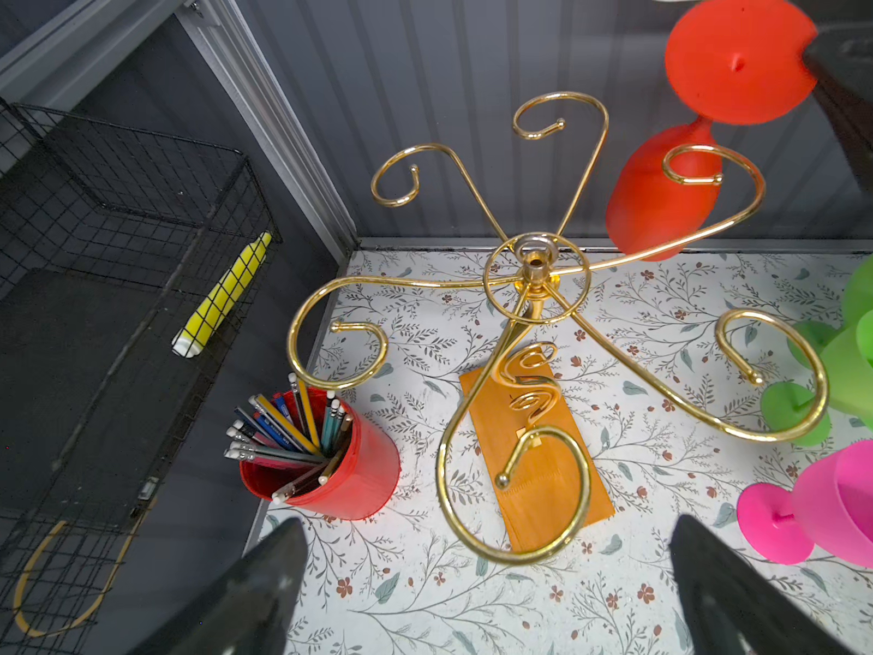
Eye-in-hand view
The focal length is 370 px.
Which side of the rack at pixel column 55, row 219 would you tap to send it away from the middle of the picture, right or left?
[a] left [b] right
b
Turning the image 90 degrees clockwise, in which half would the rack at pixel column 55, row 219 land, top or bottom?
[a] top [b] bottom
a
